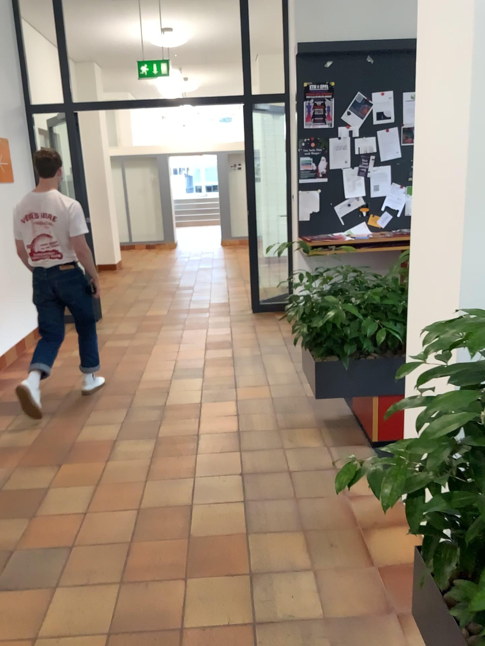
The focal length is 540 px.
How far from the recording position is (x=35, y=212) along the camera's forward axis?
356cm

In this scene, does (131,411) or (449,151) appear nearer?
(449,151)

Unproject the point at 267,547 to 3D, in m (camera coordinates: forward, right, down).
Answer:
(2.26, 0.11, 0.97)

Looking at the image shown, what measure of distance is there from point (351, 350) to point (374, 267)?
0.66m

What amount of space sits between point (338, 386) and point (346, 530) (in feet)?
2.75

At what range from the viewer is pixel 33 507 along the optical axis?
263 cm

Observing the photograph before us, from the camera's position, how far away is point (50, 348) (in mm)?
3973

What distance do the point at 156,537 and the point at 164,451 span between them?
2.55ft

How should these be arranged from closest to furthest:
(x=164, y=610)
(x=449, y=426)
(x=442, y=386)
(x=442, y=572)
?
(x=449, y=426)
(x=442, y=572)
(x=442, y=386)
(x=164, y=610)

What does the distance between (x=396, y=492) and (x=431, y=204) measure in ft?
3.79

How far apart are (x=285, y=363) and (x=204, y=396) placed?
906 millimetres

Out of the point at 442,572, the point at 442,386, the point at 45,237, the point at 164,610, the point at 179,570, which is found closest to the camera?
the point at 442,572

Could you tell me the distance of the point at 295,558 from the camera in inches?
86.3

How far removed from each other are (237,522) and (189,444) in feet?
2.69

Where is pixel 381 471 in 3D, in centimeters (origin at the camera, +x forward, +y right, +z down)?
(117, 30, 34)

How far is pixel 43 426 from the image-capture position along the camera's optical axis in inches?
138

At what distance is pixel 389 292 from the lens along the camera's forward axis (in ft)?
9.41

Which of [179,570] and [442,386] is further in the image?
[179,570]

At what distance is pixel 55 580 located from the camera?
213cm

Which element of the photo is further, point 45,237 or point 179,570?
point 45,237

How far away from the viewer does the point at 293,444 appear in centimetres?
313

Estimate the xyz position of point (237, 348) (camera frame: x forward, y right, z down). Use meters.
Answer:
(4.93, -0.04, 0.29)

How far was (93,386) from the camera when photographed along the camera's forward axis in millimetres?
4047
